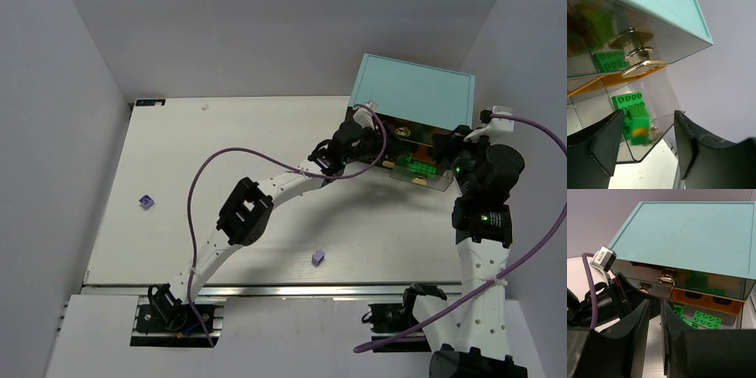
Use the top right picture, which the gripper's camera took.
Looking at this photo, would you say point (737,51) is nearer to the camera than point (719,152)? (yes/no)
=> No
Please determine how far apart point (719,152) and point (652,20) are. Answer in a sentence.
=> I'd say 6.1cm.
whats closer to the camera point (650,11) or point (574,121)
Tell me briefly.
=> Should be point (650,11).
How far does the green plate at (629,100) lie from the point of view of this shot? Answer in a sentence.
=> That's 24.1cm.
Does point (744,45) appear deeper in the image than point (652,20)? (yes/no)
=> Yes
